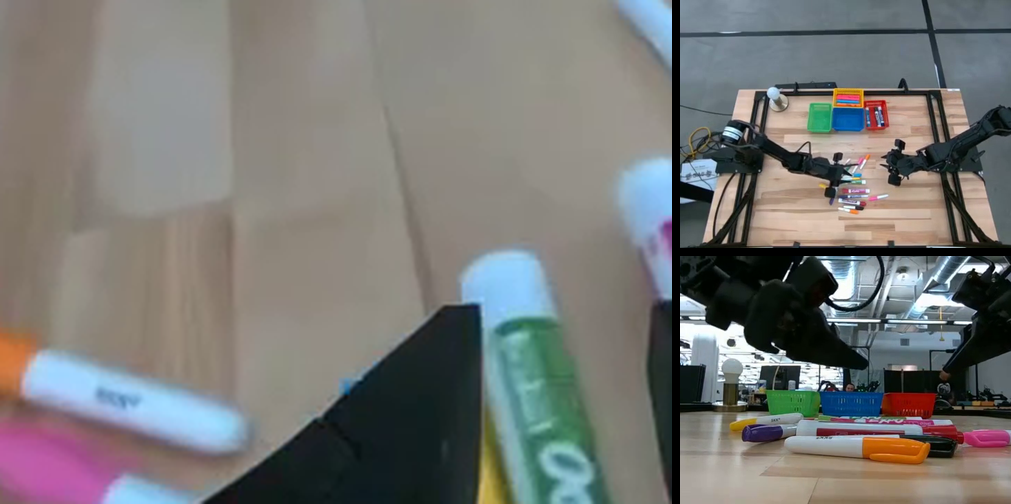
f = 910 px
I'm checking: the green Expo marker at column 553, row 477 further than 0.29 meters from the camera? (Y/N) N
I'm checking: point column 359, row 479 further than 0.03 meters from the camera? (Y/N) Y
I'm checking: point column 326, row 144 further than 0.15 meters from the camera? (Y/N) Y
